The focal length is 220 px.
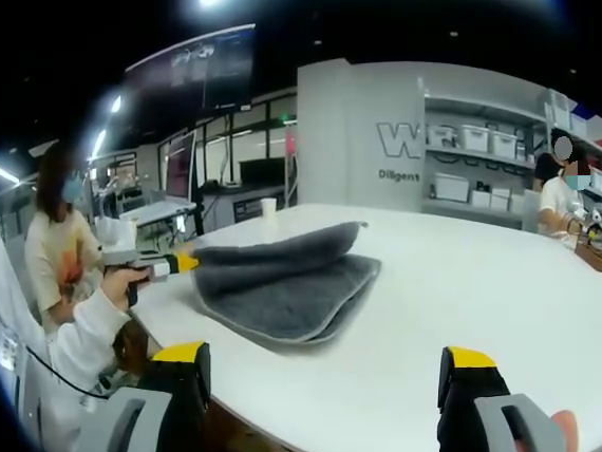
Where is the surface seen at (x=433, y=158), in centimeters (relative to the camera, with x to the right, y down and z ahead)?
(158.5, -85.9, 229.9)

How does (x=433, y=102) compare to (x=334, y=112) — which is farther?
(x=334, y=112)

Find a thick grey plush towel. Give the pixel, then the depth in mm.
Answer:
(285, 279), 425 mm

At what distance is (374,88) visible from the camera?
2.448m

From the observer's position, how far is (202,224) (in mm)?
876

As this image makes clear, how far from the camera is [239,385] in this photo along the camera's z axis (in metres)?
0.195

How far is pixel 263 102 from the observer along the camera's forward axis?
3.724 metres

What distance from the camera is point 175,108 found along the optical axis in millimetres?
572

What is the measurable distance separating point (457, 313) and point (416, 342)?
0.384 feet

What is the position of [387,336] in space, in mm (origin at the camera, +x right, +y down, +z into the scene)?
(117, 151, 264)

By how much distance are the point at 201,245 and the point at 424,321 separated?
0.662 meters

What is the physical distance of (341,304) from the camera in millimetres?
327

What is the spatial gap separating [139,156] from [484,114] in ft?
22.035

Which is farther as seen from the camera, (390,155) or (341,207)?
(390,155)

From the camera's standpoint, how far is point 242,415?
156mm

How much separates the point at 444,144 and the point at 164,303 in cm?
238.6

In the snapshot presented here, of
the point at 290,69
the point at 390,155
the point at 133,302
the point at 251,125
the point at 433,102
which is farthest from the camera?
the point at 251,125

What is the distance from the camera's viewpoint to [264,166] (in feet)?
11.511

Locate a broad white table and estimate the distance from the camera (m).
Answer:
(465, 300), 0.315 m
